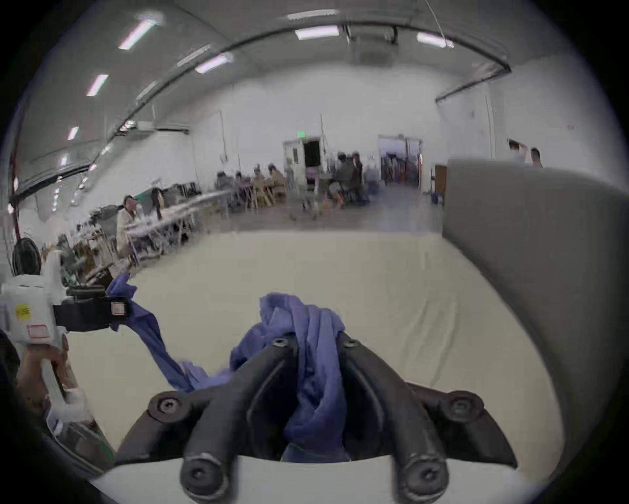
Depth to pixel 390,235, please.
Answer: 114 centimetres
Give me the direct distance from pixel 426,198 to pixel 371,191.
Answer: 193 centimetres
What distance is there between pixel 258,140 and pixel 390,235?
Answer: 711 centimetres
